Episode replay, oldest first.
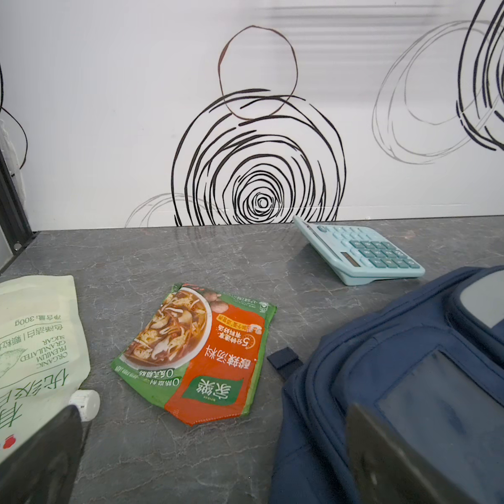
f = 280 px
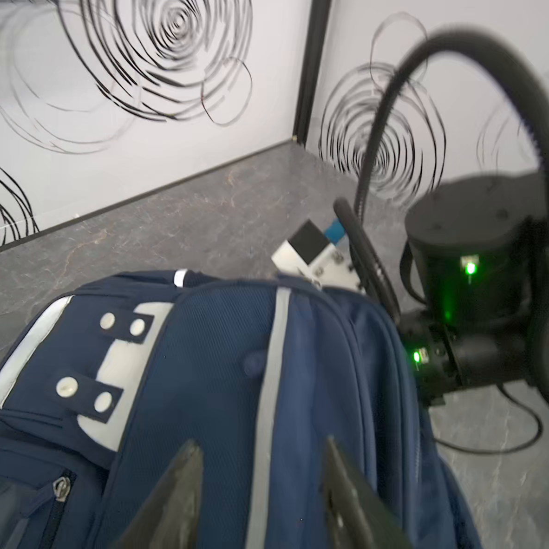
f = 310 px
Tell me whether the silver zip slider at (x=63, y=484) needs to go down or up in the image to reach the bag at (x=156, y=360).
Up.
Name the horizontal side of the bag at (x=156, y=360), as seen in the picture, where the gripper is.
Right.
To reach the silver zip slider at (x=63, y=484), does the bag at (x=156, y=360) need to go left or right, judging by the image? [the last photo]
Left.
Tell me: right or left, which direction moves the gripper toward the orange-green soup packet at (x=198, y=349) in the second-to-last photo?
Left.
